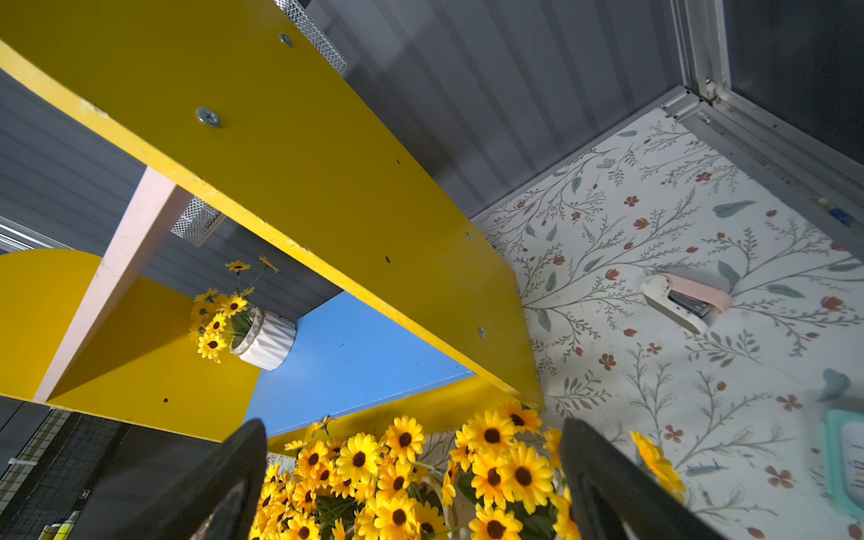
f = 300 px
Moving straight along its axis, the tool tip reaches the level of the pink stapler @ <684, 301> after 19.6 cm.
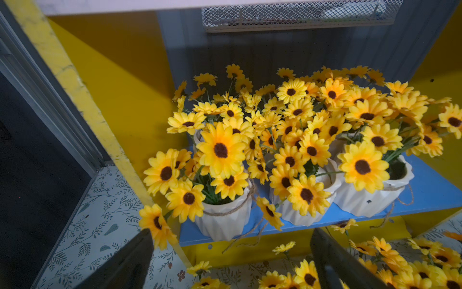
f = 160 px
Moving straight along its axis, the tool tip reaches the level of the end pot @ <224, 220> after 7.6 cm.
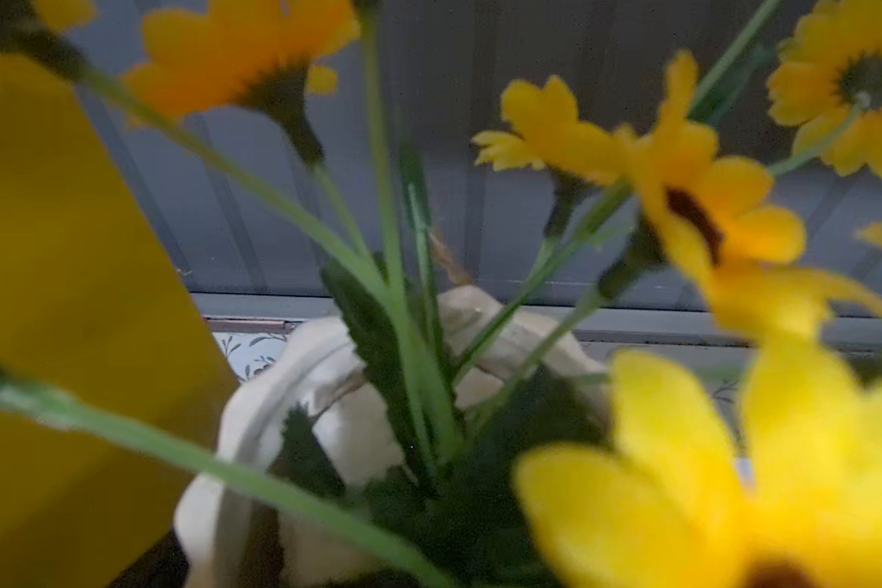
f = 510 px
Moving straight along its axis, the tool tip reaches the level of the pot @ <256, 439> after 0.8 cm.
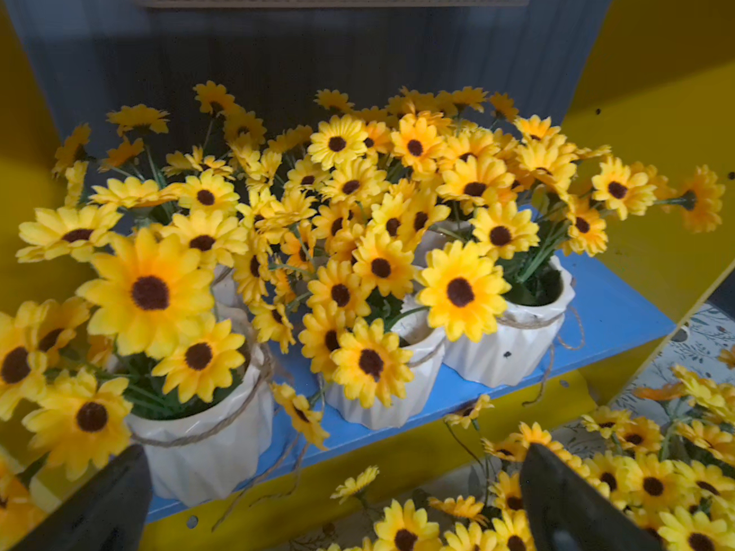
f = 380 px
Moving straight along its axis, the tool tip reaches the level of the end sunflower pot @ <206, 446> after 6.9 cm.
